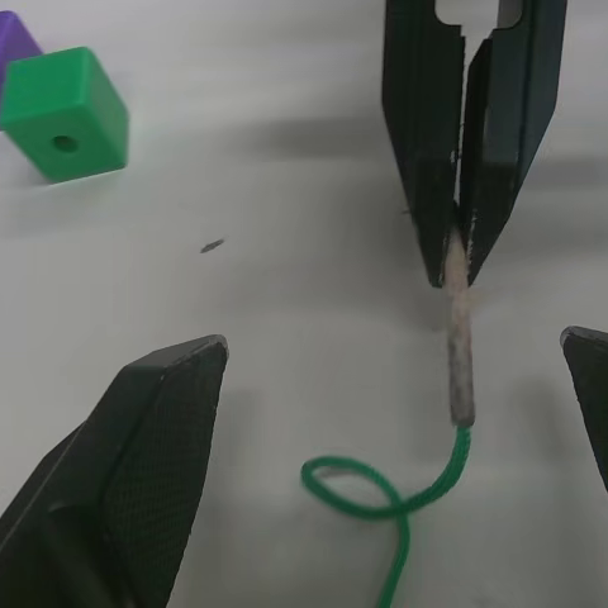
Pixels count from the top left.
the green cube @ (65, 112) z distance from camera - 15.1 centimeters
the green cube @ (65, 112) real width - 4.3 centimeters
